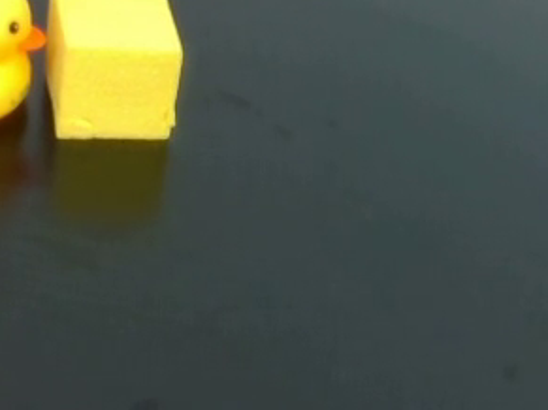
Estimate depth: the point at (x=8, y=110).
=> about 40.8 centimeters
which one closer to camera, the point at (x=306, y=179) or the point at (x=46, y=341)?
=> the point at (x=46, y=341)
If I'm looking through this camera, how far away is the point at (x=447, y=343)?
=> about 36.9 centimeters
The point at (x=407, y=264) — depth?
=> about 39.3 centimeters
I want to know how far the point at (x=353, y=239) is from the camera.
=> about 39.7 centimeters
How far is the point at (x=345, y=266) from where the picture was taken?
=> about 38.6 centimeters
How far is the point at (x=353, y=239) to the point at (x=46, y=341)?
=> about 11.3 centimeters
